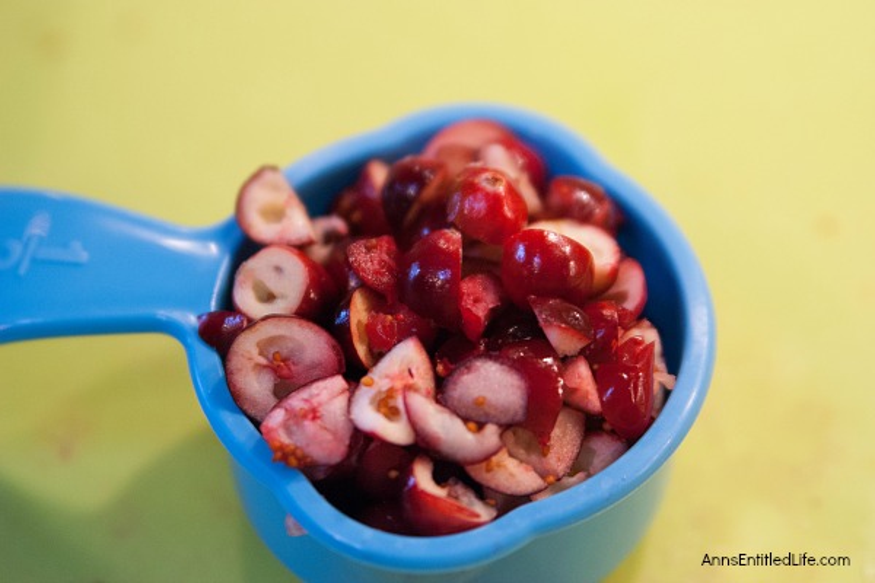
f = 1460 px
A grasp on the chopped cranberry at pixel (433, 277) requires a jaw opening of about 0.8 centimetres.
Edge to edge, the pile of cut cranberries at pixel (439, 334) spans 6.1 centimetres.
The pile of cut cranberries at pixel (439, 334) sits 20.0 centimetres from the camera.
